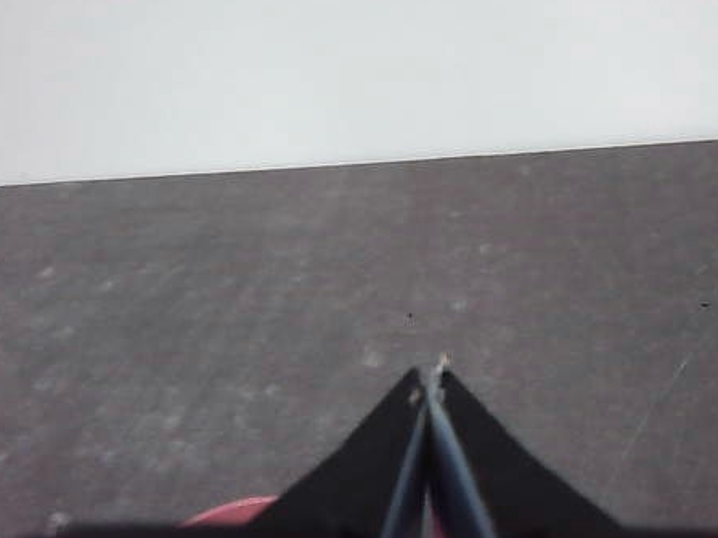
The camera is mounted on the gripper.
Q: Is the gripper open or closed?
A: It looks closed.
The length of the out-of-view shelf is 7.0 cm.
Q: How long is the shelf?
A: 7.0 cm
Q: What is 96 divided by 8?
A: 96 divided by 8 is 12.
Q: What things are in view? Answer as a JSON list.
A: ["dark grey surface", "white area", "red rounded object", "gripper"]
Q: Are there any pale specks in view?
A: Yes, there are.
Q: I'm trying to figure out if the spot at (583, 89) or the red bowl near (232, 511) is closer to the camera. Which?
A: The red bowl near (232, 511) is the nearer one.
Q: Give me the depth of the spot at (208, 224).
A: Somewhere near 30.3 inches.
Q: Which is the closer of the two, the spot at (40, 236) or the spot at (660, 498)?
A: Should be the spot at (660, 498).
